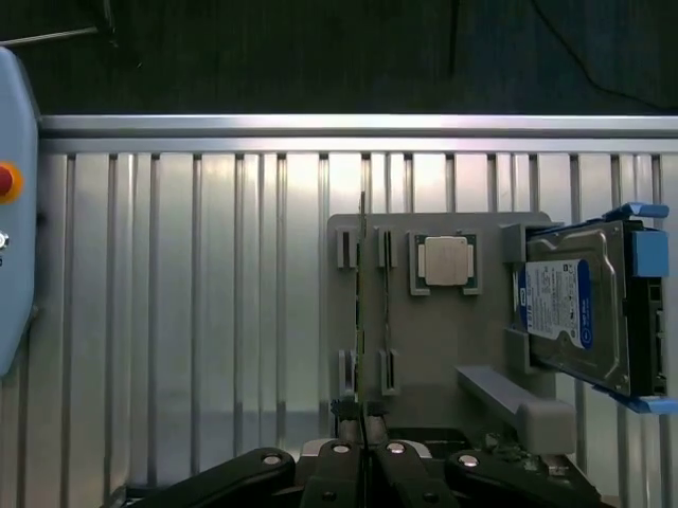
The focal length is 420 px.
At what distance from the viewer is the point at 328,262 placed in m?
0.385

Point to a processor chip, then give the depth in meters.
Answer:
(445, 261), 0.369 meters

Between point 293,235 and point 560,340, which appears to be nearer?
point 560,340

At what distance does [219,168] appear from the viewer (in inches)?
15.45

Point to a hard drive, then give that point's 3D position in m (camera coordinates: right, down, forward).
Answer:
[576, 302], at (0.161, 0.029, 0.279)

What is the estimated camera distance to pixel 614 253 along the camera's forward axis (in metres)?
0.243

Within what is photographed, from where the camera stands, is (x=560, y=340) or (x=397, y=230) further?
(x=397, y=230)

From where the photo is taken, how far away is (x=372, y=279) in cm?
38.0

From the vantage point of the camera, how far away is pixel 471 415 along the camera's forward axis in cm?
37.5

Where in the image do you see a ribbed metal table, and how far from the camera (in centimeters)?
(212, 297), 38.6 centimeters

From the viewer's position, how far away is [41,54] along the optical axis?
1.228 meters

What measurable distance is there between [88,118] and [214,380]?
0.901 feet

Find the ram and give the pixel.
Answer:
[361, 307]

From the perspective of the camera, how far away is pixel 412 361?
378 millimetres

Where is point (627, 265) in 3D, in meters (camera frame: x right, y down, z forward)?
(0.166, 0.004, 0.237)

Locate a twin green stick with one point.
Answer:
(388, 302)

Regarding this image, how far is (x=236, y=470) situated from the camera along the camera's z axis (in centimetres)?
9.3

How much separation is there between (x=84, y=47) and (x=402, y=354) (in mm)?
1386

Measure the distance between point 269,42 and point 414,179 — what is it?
107.4cm

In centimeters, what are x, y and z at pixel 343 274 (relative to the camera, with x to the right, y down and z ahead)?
(0.5, 1.4, 38.2)

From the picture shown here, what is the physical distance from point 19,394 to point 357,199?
36.1cm

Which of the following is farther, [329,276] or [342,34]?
[342,34]
